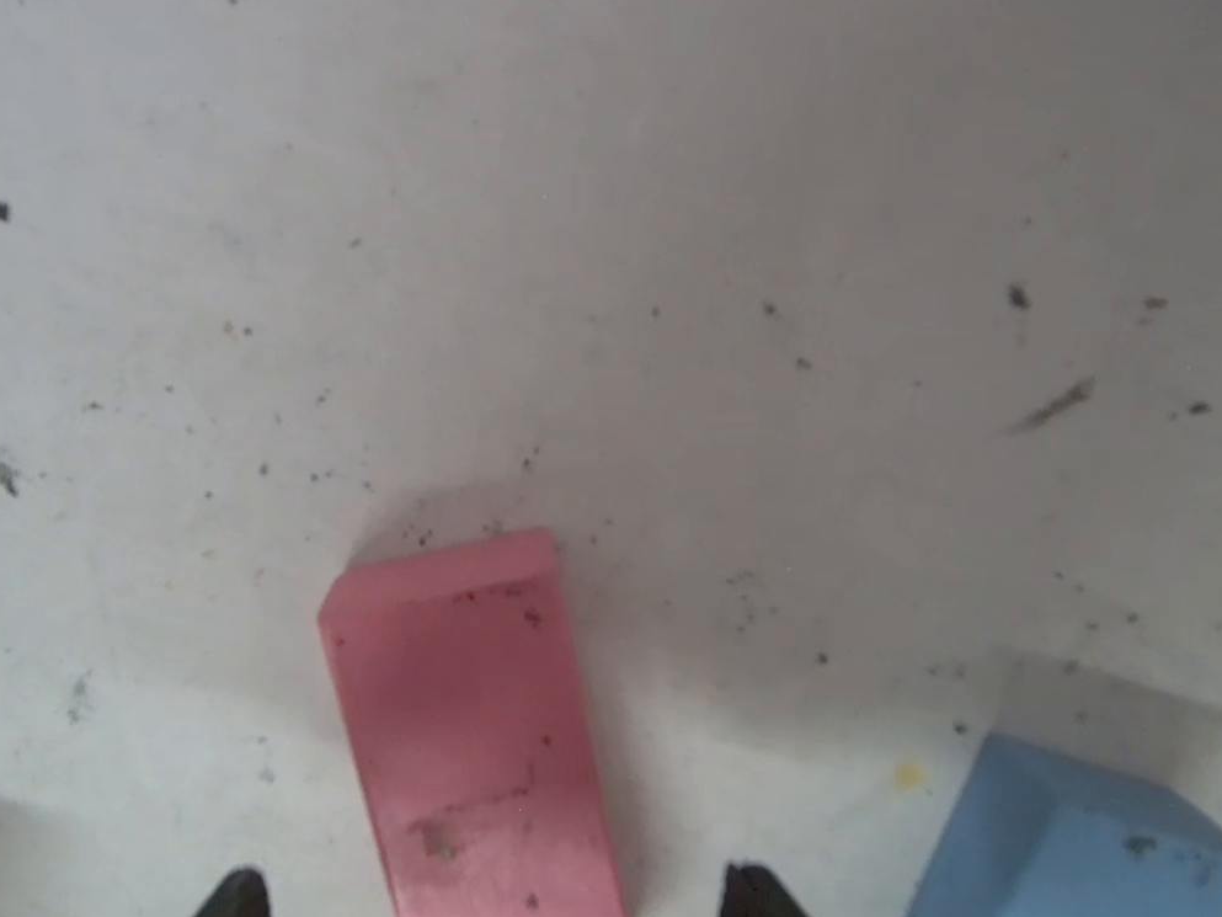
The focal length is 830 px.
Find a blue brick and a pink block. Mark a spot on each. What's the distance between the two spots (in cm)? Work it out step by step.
Blue brick: at (1081, 895), depth ≈ 10.2 cm
Pink block: at (449, 643), depth ≈ 9.6 cm
Difference across the image ≈ 8.4 cm
Depth difference = 10.2 − 9.6 = 0.6 cm
Distance = √(difference across the image² + depth difference²) = √(8.4² + 0.6²) = 8.4 cm
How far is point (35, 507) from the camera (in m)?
0.108
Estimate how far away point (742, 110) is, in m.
0.098
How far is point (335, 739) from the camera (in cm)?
11.5
